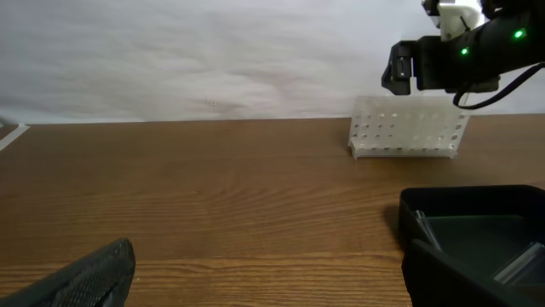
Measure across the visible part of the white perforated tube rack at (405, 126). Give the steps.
Physical size ~ 18.6 cm
Edge pixels: (351, 127), (465, 127)
Apparent size = 465 - 351 = 114 px
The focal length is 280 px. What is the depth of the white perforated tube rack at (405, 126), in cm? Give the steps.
Distance from the camera = focal length * physical size / apparent size = 280 * 18.6 / 114 = 45.7 cm
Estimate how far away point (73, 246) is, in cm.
32.4
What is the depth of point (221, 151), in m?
0.515
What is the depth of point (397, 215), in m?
0.360
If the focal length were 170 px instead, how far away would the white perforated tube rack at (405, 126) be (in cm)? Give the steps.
Distance from the camera = focal length * physical size / apparent size = 170 * 18.6 / 114 = 27.7 cm
